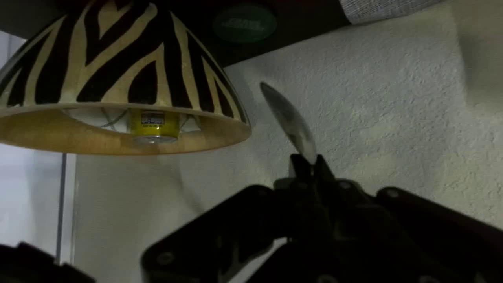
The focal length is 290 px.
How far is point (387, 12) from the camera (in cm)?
38.0
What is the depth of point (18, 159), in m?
0.782
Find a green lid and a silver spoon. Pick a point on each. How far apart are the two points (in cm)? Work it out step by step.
Green lid: at (245, 22), depth: about 40.2 cm
Silver spoon: at (297, 133), depth: about 16.6 cm
Difference across the image: about 16.7 cm
Depth difference = 40.2 - 16.6 = 23.6 cm
Total distance = sqrt(difference across the image^2 + depth difference^2) = sqrt(16.7^2 + 23.6^2) = 28.9 cm
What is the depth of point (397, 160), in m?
0.378
